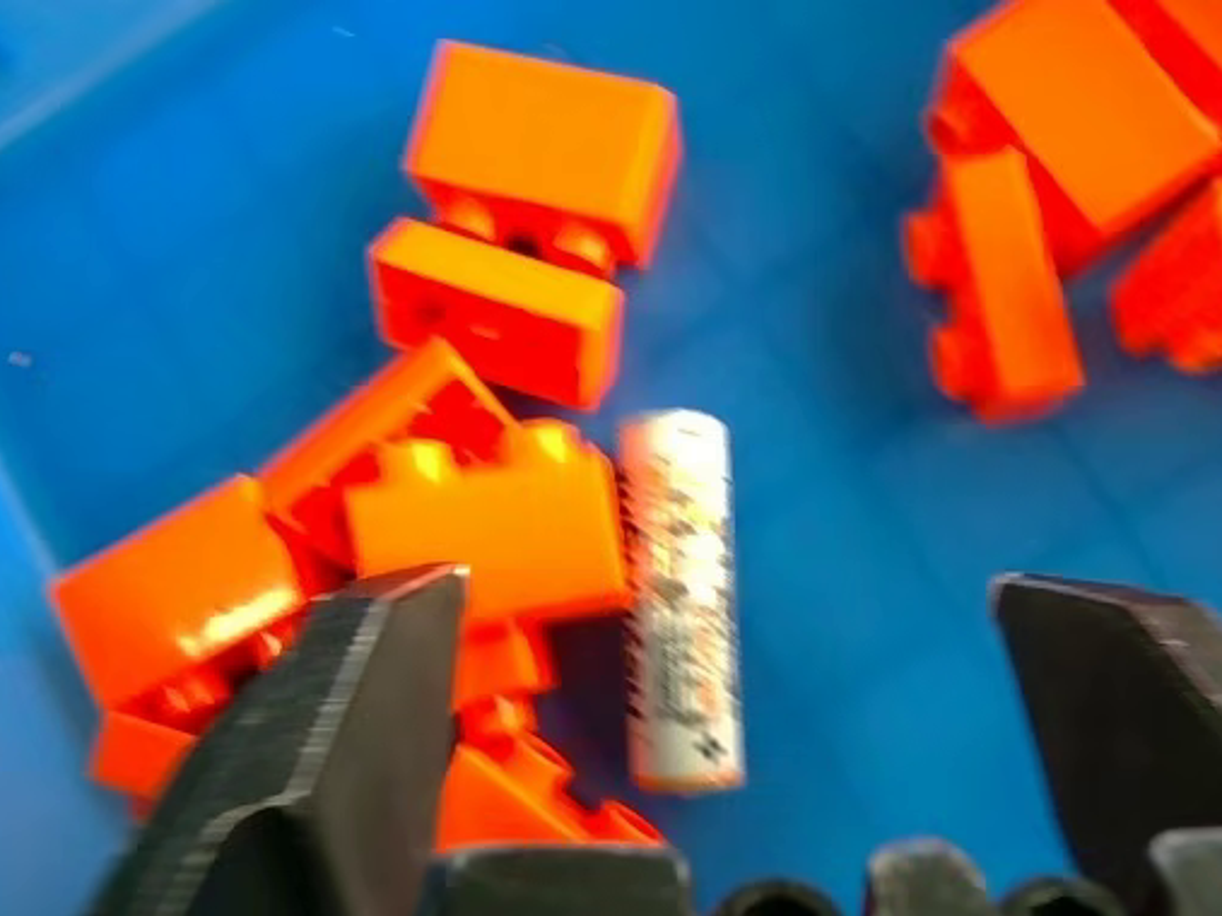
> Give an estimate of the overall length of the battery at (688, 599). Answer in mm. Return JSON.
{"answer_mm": 49}
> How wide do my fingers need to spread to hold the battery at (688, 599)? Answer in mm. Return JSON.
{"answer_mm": 13}
